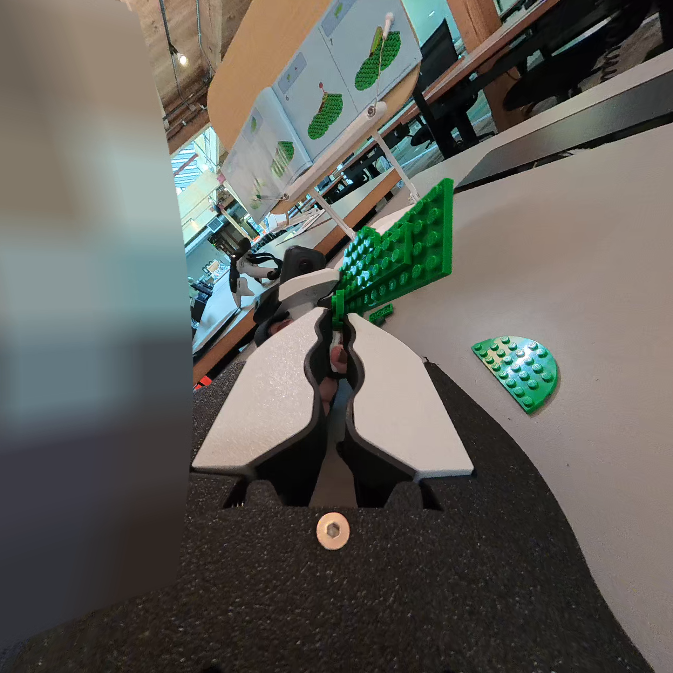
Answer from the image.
Operator: Which is farther away in this picture, the point at x=658, y=588 or the point at x=660, y=393? Format: JSON
Robot: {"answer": "point at x=660, y=393"}
Operator: What distance separates the point at x=595, y=426 from the camera? Answer in centimetres. Round it. Format: JSON
Robot: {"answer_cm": 13}
Operator: Q: distance between the point at x=207, y=371 and the point at x=217, y=310? Answer in centimetres. Round it. Format: JSON
Robot: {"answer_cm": 62}
Operator: From this vantage point, how far off is the point at x=666, y=461? Answer in centimetres. Round it. Format: JSON
Robot: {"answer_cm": 11}
Operator: From the camera, how far is the point at x=217, y=310? Answer in centimetres. Round it. Format: JSON
Robot: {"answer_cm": 119}
Operator: Determine whether the point at x=207, y=371 is located at a distance greater than 35 centimeters from the camera. Format: JSON
Robot: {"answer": true}
Operator: Measure the point at x=666, y=461 to the point at x=378, y=358, straight line. Answer in centimetres. Round it. Format: JSON
Robot: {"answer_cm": 12}
Operator: Find the depth of the point at x=378, y=358. Answer in centimetres. Round it. Format: JSON
Robot: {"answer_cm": 10}
